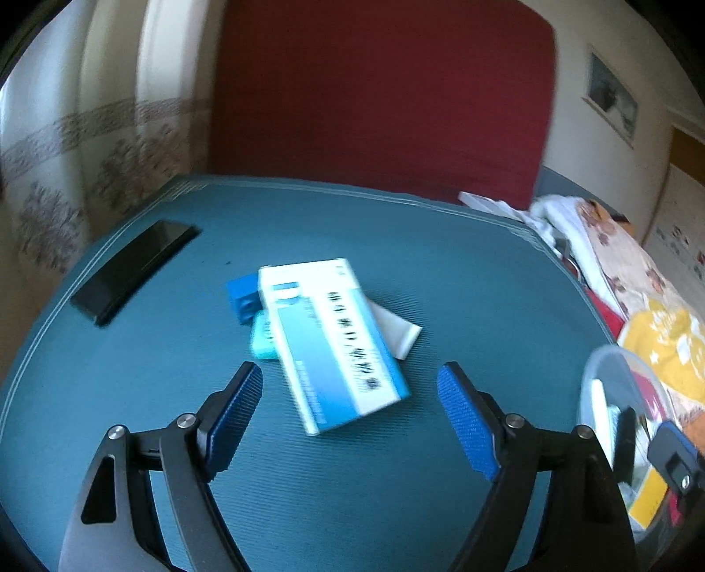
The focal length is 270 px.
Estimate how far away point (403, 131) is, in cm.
98.2
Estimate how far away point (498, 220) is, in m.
0.476
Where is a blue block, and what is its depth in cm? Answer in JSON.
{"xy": [243, 295], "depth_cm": 18.1}
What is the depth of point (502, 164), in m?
1.116
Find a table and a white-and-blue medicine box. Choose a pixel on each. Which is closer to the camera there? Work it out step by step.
Table: pixel (441, 264), depth ≈ 30.6 cm
White-and-blue medicine box: pixel (331, 343), depth ≈ 15.7 cm
Comparison: 15.7 < 30.6
Answer: white-and-blue medicine box
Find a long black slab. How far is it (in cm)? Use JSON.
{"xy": [132, 269], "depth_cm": 21.0}
